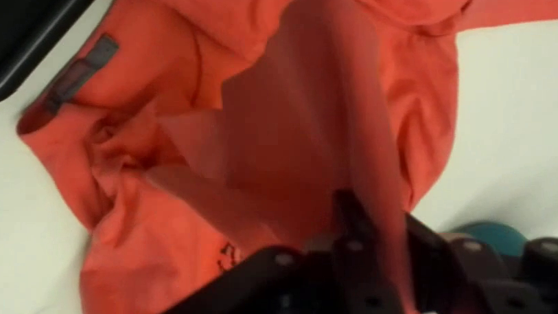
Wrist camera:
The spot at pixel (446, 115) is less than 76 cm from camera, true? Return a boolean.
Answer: true
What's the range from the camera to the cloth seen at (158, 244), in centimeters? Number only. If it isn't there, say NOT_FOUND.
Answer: 34.3
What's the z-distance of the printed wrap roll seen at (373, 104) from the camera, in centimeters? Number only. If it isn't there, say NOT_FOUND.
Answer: NOT_FOUND
